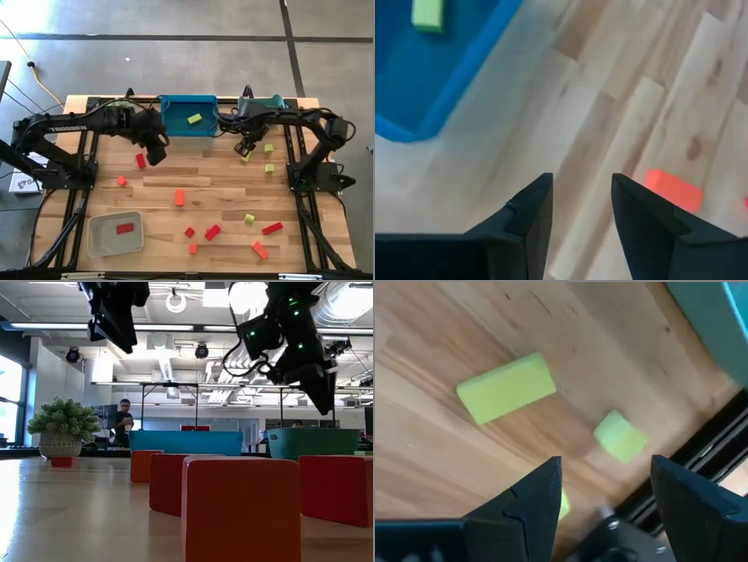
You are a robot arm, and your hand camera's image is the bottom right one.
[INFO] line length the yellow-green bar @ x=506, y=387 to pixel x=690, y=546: 141 millimeters
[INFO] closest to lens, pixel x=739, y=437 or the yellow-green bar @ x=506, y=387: the yellow-green bar @ x=506, y=387
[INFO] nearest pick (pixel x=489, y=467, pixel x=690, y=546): pixel x=690, y=546
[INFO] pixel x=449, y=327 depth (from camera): 167 millimeters
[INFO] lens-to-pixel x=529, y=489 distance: 75 millimeters
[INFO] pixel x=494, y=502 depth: 68 millimeters
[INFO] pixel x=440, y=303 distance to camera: 159 millimeters
